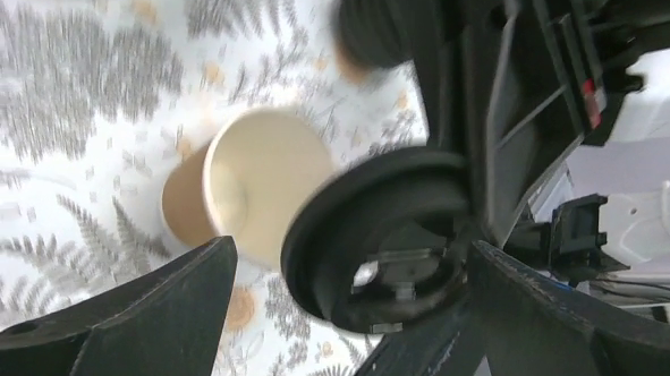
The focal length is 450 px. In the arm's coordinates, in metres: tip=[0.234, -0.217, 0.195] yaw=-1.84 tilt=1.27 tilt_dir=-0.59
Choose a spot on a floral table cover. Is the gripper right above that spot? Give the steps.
Floral table cover: pixel (132, 52)
Spot straight below the gripper: (349, 249)
Error right in the picture ≈ -0.027 m
Error up in the picture ≈ 0.140 m
Picture right, in the arm's axes = (cos(yaw), sin(yaw)) = (cos(-1.84), sin(-1.84)) = (-0.266, -0.964)
Picture up, in the arm's axes = (-sin(yaw), cos(yaw)) = (0.964, -0.266)
Move = error right × picture right + error up × picture up = -0.027 × (-0.266, -0.964) + 0.140 × (0.964, -0.266) = (0.142, -0.011) m
New position = tip + move = (0.234, -0.217) + (0.142, -0.011) = (0.376, -0.228) m
Length of the move = √(0.142² + (-0.011)²) = 0.142 m
Lined up (within 0.02 m)? 0.142 ≥ 0.02, so no
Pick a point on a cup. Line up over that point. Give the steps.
Cup: pixel (243, 186)
Spot straight below the gripper: (349, 249)
Error right in the picture ≈ 0.061 m, ignoring height (the point only appears left of the landing spot because of the viewpoint)
Error up in the picture ≈ 0.069 m
Picture right, in the arm's axes = (cos(yaw), sin(yaw)) = (cos(-1.84), sin(-1.84)) = (-0.266, -0.964)
Picture up, in the arm's axes = (-sin(yaw), cos(yaw)) = (0.964, -0.266)
Move = error right × picture right + error up × picture up = 0.061 × (-0.266, -0.964) + 0.069 × (0.964, -0.266) = (0.050, -0.077) m
New position = tip + move = (0.234, -0.217) + (0.050, -0.077) = (0.284, -0.294) m
Length of the move = √(0.050² + (-0.077)²) = 0.092 m
Lined up before the move (within 0.02 m)? 0.092 ≥ 0.02, so no
